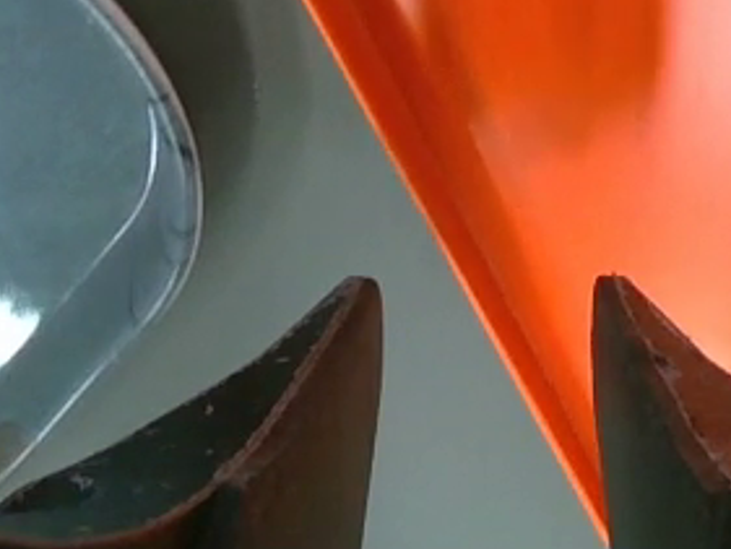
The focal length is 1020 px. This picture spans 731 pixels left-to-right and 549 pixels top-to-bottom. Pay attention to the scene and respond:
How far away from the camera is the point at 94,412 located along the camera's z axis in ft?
0.71

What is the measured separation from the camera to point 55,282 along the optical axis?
195 mm

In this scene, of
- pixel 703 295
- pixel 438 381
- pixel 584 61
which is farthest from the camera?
pixel 438 381

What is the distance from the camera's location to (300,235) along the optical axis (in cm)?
18.3

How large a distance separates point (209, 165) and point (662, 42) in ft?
0.26

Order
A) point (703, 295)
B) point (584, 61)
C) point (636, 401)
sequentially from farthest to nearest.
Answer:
1. point (703, 295)
2. point (584, 61)
3. point (636, 401)

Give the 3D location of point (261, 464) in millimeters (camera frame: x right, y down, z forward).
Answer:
(-8, 15, 85)

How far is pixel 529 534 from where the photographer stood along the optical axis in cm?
22.3

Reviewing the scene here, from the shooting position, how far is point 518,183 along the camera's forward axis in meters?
0.17

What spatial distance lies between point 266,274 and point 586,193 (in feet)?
0.20

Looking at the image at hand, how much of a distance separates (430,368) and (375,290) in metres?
0.06

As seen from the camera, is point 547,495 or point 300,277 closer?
point 300,277

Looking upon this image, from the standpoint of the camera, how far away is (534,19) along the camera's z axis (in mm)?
151

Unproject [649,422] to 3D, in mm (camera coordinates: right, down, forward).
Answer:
(26, 14, 94)

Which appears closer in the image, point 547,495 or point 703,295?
point 703,295

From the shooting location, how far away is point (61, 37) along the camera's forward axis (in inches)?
6.43

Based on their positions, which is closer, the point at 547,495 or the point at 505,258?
the point at 505,258

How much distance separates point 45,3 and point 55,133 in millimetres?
23

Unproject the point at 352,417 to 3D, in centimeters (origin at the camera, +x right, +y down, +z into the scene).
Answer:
(-0.1, 1.6, 12.2)

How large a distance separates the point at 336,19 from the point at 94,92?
0.04 metres

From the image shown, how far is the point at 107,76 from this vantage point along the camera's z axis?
167mm

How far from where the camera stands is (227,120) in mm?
171

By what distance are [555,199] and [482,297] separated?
0.02 m
